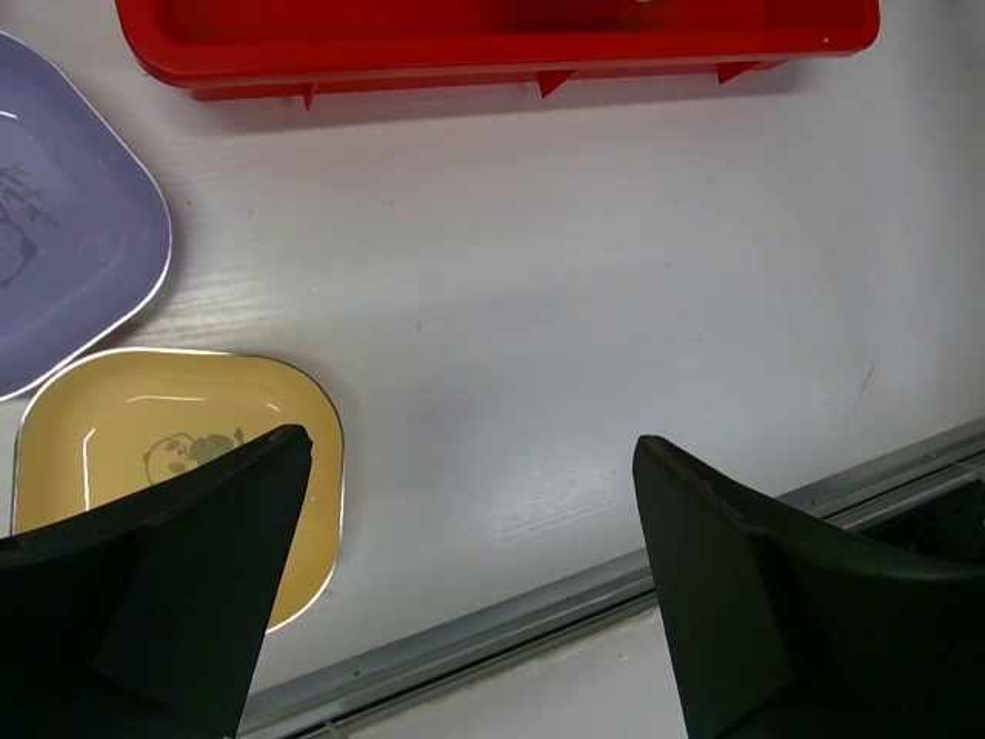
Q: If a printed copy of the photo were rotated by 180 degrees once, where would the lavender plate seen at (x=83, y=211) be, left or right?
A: right
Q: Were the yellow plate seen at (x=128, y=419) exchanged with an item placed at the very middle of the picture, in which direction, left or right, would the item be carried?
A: left
